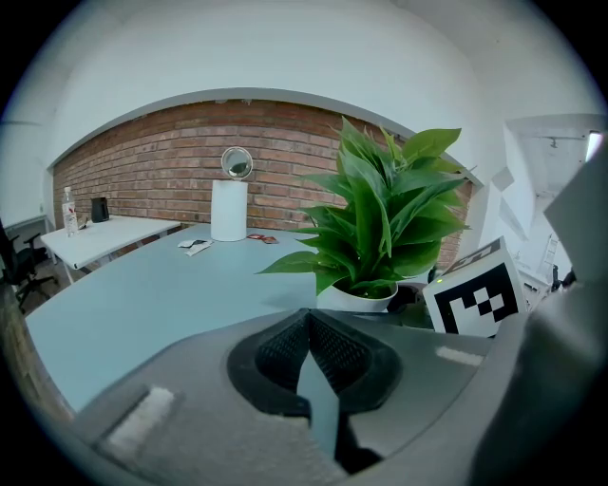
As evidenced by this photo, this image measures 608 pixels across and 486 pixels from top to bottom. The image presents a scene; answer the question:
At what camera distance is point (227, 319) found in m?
0.183

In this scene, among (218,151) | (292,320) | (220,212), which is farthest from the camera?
(218,151)

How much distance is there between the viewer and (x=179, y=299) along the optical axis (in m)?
0.190

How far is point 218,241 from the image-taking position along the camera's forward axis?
472 millimetres

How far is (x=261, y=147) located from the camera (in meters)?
0.614

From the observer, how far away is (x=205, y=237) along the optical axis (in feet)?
1.573

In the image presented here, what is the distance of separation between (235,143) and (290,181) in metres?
0.344

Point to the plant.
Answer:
[380, 219]

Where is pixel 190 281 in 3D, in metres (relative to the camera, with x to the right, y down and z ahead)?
(-0.233, 0.082, 0.241)

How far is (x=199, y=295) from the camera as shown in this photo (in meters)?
0.213

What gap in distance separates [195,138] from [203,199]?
34.3cm

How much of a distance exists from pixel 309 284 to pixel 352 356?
0.829 ft

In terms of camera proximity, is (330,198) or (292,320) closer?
(292,320)

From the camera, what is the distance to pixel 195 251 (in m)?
0.361

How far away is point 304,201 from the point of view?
716 millimetres

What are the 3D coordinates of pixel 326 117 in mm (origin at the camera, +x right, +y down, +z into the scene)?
(109, -638, 598)

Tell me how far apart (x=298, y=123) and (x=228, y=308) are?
803mm
